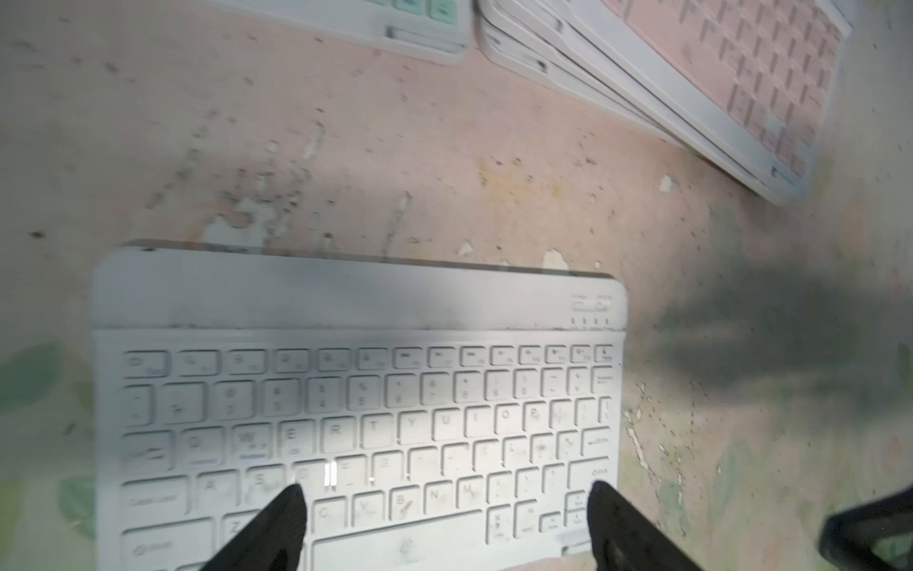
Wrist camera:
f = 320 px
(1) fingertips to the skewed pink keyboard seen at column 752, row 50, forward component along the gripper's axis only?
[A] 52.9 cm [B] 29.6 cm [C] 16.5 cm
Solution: [C]
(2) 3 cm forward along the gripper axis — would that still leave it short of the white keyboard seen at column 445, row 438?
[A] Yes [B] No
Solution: [A]
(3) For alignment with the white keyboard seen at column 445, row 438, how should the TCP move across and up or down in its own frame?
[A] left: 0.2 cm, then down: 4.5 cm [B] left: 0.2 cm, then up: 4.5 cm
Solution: [A]
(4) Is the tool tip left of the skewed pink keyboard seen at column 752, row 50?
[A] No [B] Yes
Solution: [B]
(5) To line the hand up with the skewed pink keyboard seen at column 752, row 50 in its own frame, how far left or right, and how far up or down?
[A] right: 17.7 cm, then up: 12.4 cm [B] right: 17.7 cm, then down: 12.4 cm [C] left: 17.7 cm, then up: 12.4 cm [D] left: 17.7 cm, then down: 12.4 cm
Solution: [A]
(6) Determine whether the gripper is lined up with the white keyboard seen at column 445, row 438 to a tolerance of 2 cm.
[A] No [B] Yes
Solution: [A]
